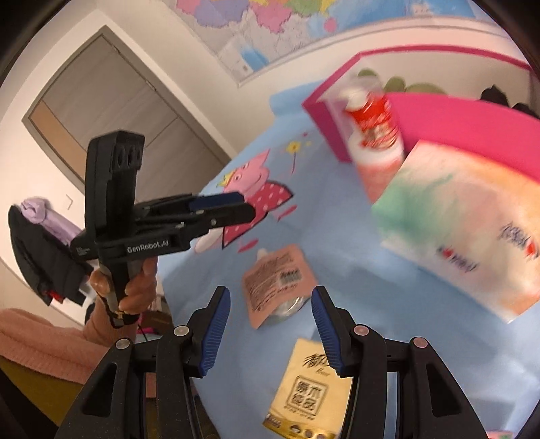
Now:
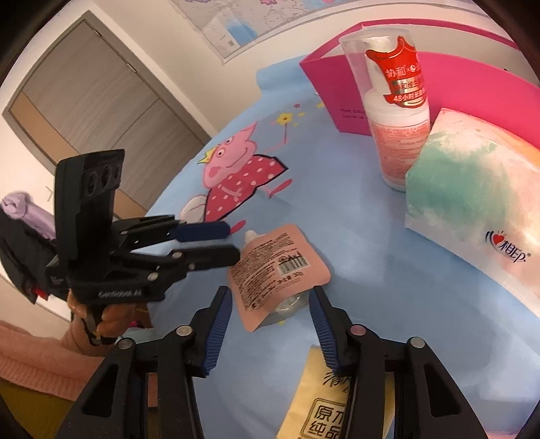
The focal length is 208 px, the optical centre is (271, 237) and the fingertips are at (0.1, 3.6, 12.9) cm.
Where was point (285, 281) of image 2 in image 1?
[283, 290]
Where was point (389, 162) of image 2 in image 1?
[370, 193]
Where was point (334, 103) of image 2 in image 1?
[333, 137]
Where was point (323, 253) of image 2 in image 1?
[314, 269]
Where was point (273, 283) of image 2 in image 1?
[274, 292]
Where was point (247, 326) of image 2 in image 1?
[253, 324]
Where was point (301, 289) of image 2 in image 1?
[294, 297]
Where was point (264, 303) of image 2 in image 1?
[266, 307]
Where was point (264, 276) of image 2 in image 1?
[268, 286]
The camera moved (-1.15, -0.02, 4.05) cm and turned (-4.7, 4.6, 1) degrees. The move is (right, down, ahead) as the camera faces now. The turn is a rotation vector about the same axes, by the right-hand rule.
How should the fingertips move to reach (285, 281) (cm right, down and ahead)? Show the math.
Same point in image 1: (283, 290)
Lens distortion: small
With the camera's turn undone = (283, 290) rotated by (4.7, -4.6, -1) degrees = (267, 272)
Disparity in x = 267 - 285 = -18 px
Pixels from centre = 267 - 271 = -4 px
Depth = (focal length * move right - pixels from centre * move ahead) / disparity = (208 * (-1.15) - (-4) * 4.05) / (-18) = (-239.2 - (-16.2)) / (-18) = -223 / (-18) = 12.4 cm
Right of the camera = (x - centre x) * depth / focal length = (285 - 271) * 12.4 / 208 = 0.8 cm
Down from the camera = (y - centre y) * depth / focal length = (281 - 237) * 12.4 / 208 = 2.6 cm
From the fingertips = (right, down, depth) - fingertips = (0.8, 2.6, 12.4) - (0.1, 3.6, 12.9) = (0.7, -1.0, -0.5) cm
Between the fingers? maybe
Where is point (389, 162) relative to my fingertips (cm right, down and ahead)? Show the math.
Same point in image 1: (370, 193)
Lens distortion: too large to triangulate
Estimated depth ≈ 12.3 cm
Right of the camera ≈ 8.3 cm
Down from the camera ≈ -5.3 cm
From the fingertips = (right, down, depth) - fingertips = (8.3, -5.3, 12.3) - (0.1, 3.6, 12.9) = (8.2, -8.9, -0.6) cm
Between the fingers? no
